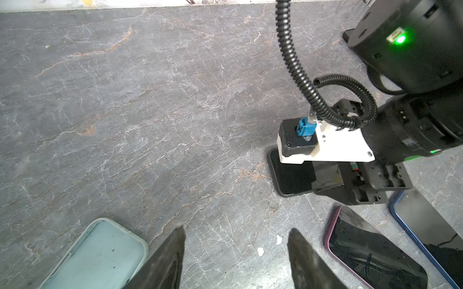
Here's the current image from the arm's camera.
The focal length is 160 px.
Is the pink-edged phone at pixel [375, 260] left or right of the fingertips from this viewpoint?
right
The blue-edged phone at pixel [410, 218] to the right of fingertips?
yes
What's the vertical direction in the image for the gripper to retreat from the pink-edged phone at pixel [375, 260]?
up
